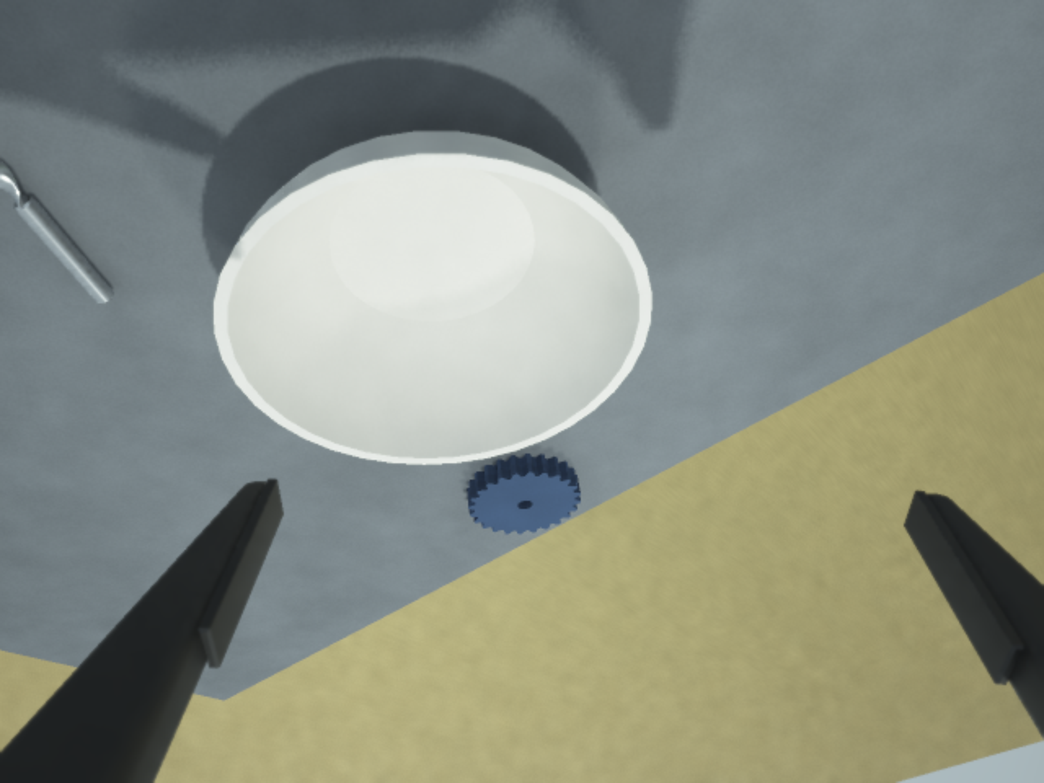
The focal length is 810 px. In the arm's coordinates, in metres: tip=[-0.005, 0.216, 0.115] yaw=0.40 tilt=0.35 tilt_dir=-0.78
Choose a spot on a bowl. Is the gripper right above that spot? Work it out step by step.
Bowl: at (431, 300)
Spot straight below the gripper: (524, 163)
Gap right in the picture ≈ -0.025 m
Gap up in the picture ≈ -0.054 m
Picture right, in the arm's axes = (cos(yaw), sin(yaw)) = (cos(0.40), sin(0.40)) = (0.921, 0.389)
Picture up, in the arm's axes = (-sin(yaw), cos(yaw)) = (-0.389, 0.921)
Move = gap right × picture right + gap up × picture up = -0.025 × (0.921, 0.389) + (-0.054) × (-0.389, 0.921) = (-0.002, -0.059) m
Goal = tip + move = (-0.005, 0.216) + (-0.002, -0.059) = (-0.007, 0.157) m
Length of the move = √((-0.002)² + (-0.059)²) = 0.059 m
Lined up (within 0.02 m)? 0.059 ≥ 0.02, so no
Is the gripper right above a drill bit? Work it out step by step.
Drill bit: at (54, 238)
Spot straight below the gripper: (524, 163)
Gap right in the picture ≈ -0.118 m
Gap up in the picture ≈ -0.022 m
Picture right, in the arm's axes = (cos(yaw), sin(yaw)) = (cos(0.40), sin(0.40)) = (0.921, 0.389)
Picture up, in the arm's axes = (-sin(yaw), cos(yaw)) = (-0.389, 0.921)
Move = gap right × picture right + gap up × picture up = -0.118 × (0.921, 0.389) + (-0.022) × (-0.389, 0.921) = (-0.100, -0.066) m
Goal = tip + move = (-0.005, 0.216) + (-0.100, -0.066) = (-0.105, 0.150) m
Length of the move = √((-0.100)² + (-0.066)²) = 0.120 m
Lined up (within 0.02 m)? 0.120 ≥ 0.02, so no
